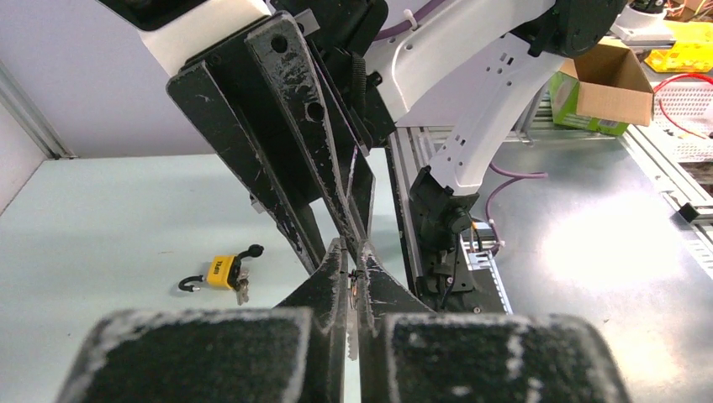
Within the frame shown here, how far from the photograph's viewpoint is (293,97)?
16.2 cm

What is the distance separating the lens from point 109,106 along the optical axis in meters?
0.720

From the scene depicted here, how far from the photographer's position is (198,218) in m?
0.637

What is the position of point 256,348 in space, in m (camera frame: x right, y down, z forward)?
(-0.009, 0.013, 0.032)

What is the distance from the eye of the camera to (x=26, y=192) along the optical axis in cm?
67.5

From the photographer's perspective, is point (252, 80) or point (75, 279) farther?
point (75, 279)

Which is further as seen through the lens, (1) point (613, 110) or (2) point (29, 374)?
(1) point (613, 110)

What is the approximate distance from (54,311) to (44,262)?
0.335ft

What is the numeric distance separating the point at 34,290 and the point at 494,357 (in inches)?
28.50

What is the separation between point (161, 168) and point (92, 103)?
18.5 cm

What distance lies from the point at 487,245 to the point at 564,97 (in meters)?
0.424

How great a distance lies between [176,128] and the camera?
76.5 centimetres

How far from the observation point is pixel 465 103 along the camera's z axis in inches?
30.61

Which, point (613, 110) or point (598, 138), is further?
point (598, 138)

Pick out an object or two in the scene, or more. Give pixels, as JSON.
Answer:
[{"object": "small key", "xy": [351, 340]}]

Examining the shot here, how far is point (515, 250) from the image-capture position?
60.1 centimetres

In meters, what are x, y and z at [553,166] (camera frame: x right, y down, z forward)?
(0.400, -0.072, 0.740)

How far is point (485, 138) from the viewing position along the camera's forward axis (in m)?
0.434
